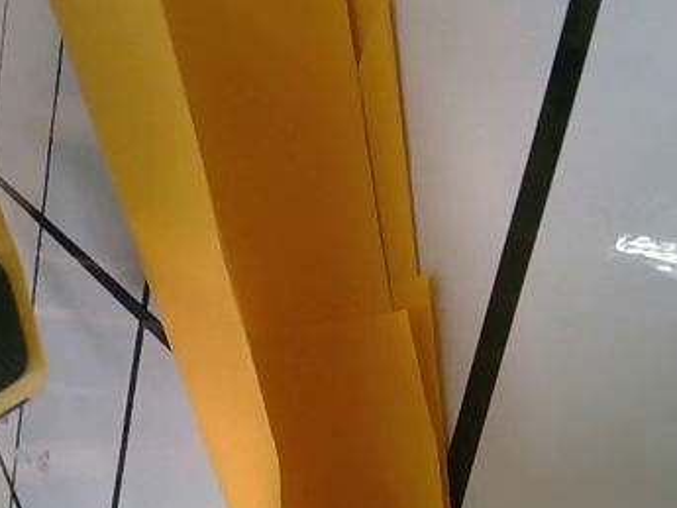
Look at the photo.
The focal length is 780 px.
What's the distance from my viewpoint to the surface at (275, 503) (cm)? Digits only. 9.9
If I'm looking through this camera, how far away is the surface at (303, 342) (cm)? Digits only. 10.1
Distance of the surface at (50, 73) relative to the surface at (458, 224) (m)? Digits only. 0.201
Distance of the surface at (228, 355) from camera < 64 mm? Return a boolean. false
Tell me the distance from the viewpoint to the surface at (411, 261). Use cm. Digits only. 9.5
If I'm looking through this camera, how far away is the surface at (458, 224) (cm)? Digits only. 9.1
